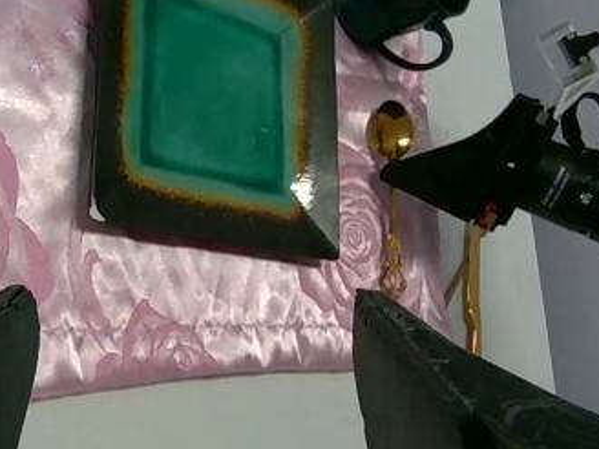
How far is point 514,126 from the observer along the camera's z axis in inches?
20.95

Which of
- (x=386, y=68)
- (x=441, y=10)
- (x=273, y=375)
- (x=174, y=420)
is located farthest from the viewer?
(x=386, y=68)

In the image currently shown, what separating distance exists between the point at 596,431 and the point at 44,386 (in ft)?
1.033

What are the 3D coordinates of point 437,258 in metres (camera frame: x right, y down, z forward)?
(0.121, 0.030, 0.658)

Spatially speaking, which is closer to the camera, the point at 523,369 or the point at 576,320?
the point at 523,369

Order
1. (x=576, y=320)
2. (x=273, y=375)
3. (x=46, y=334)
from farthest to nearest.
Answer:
1. (x=576, y=320)
2. (x=273, y=375)
3. (x=46, y=334)

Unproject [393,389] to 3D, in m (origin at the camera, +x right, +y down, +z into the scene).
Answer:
(0.015, 0.026, 0.116)

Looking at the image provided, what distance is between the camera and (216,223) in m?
0.443

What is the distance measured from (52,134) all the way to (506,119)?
1.066ft

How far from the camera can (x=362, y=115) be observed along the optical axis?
0.603 meters

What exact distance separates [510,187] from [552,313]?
38.8 cm

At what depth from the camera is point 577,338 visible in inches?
33.64

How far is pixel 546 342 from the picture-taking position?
2.677 ft

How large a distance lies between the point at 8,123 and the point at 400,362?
30.7 cm

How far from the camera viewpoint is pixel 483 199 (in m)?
0.546

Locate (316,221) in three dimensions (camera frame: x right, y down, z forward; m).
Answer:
(0.011, -0.002, 0.512)

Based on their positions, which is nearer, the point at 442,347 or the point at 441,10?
the point at 442,347

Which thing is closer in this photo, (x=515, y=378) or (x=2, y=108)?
(x=515, y=378)

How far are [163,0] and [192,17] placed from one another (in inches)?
1.01

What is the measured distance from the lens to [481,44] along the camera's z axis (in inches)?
32.12

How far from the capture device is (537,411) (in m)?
0.086

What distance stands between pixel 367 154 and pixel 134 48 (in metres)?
0.242

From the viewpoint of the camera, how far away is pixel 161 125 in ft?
1.414
